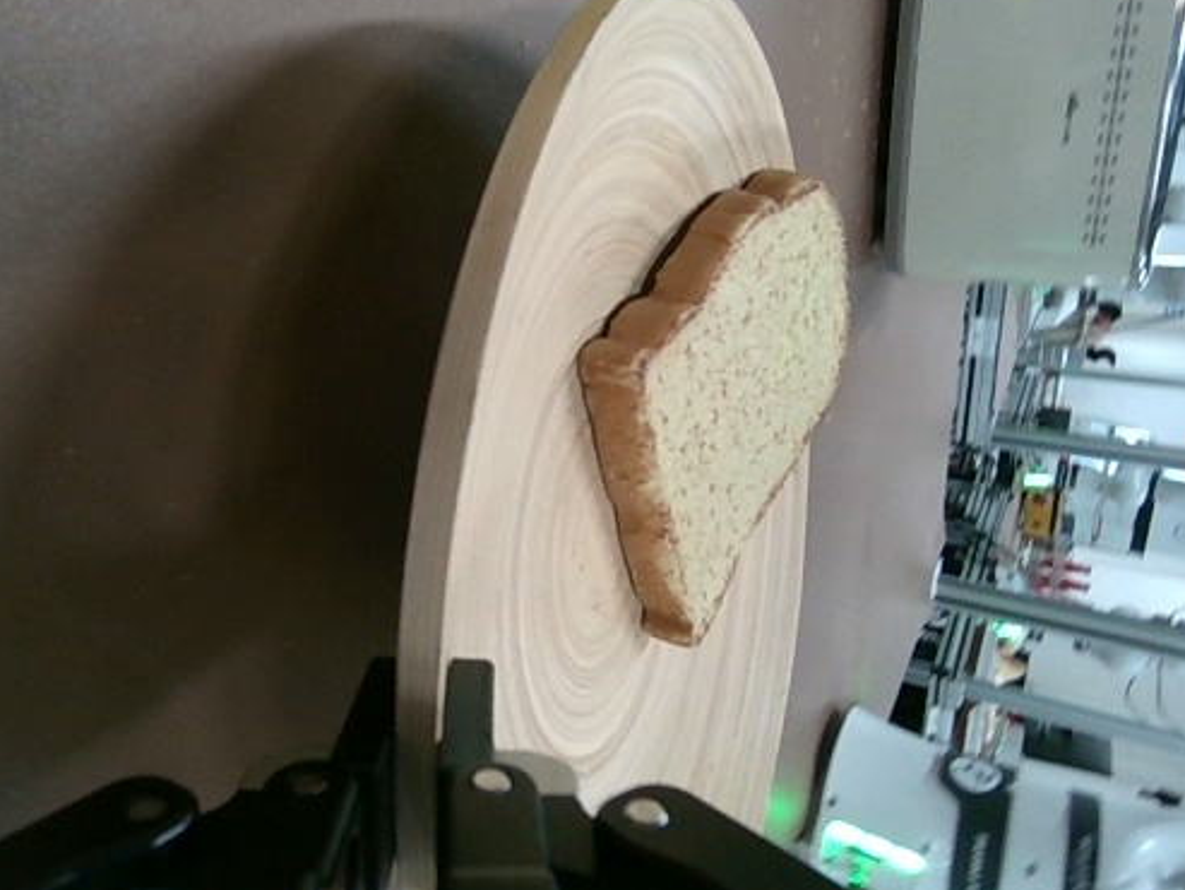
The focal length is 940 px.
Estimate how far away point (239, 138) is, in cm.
18.9
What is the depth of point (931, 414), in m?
1.13
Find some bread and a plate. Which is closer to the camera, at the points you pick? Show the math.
Bread: at (717, 388), depth ≈ 27.7 cm
Plate: at (525, 508), depth ≈ 23.1 cm
Compare the depths: 23.1 < 27.7
Answer: plate
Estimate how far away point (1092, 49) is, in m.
0.60
